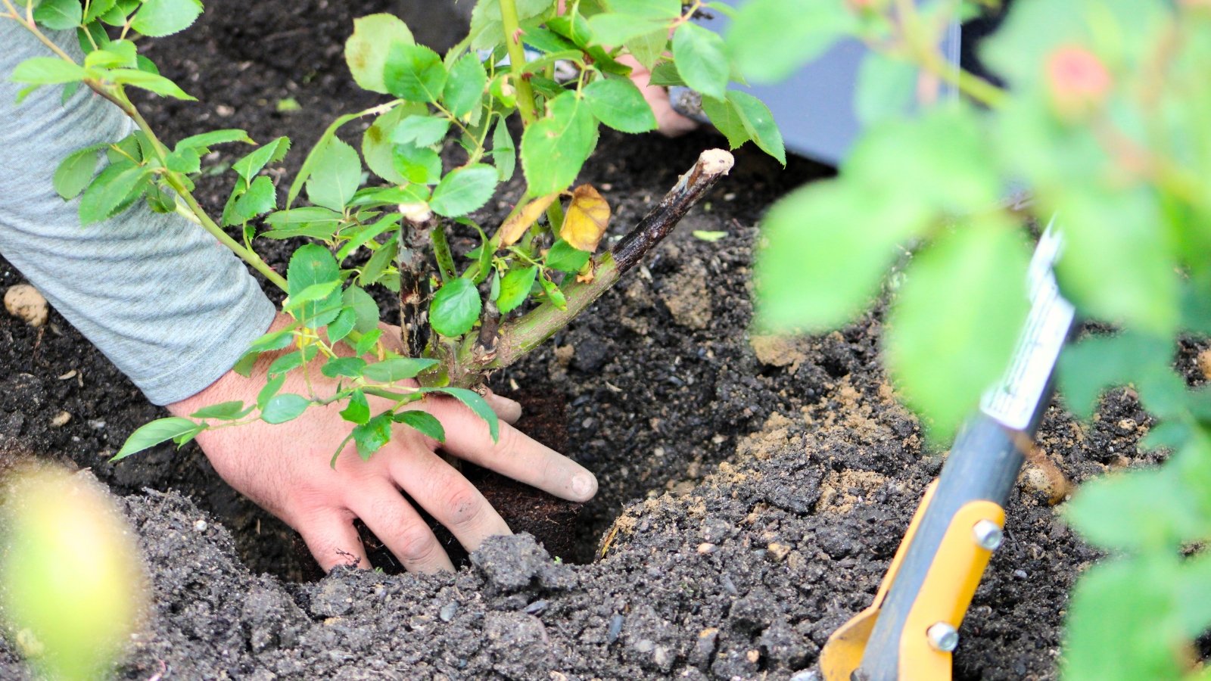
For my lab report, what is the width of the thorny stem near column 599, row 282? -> 0.013 metres
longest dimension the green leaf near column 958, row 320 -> 0.049 metres
